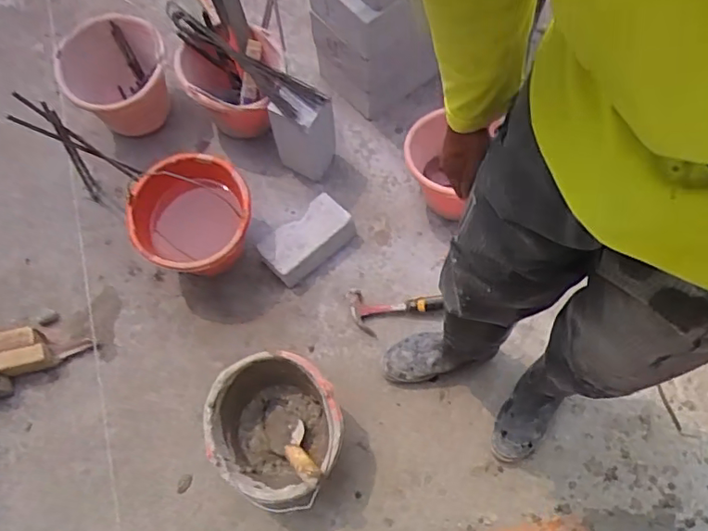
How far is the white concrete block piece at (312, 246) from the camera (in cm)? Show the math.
Edge pixels: (271, 270), (345, 209)
Actual size ≈ 21.1 cm
Size in pixels = √((345 - 271)² + (270 - 209)²) = 96 px
Focal length ≈ 570 px
Depth = focal length × actual size / size in pixels = 570 × 21.1 / 96 = 125.3 cm
